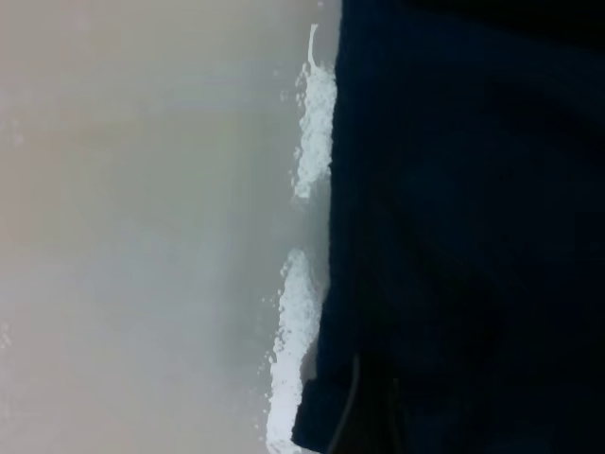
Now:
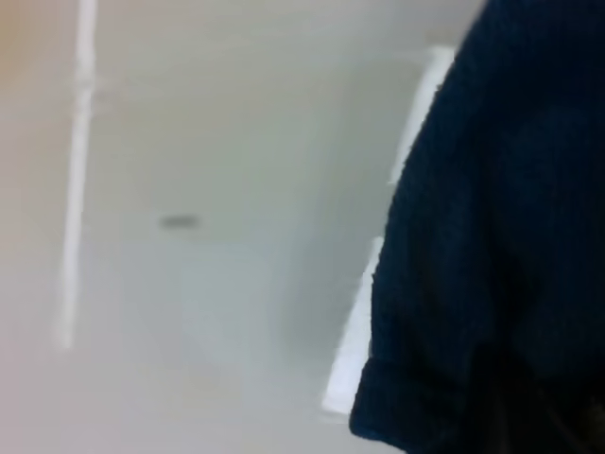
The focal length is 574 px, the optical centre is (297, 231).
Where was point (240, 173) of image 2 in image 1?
out of view
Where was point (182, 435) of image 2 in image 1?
out of view
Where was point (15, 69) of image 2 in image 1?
out of view
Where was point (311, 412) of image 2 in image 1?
out of view
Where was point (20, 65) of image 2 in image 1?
out of view
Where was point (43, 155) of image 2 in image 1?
out of view
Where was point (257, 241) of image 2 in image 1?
out of view
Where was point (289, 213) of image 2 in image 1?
out of view
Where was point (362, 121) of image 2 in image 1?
out of view
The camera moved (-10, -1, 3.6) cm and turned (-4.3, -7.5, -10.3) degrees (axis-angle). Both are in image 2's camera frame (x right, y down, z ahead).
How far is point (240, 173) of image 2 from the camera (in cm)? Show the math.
Match in image 1: out of view, so can't triangulate
Depth by eye ~ 13.3 cm
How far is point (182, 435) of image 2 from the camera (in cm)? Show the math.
Match in image 1: out of view, so can't triangulate
Depth by eye ~ 16.4 cm
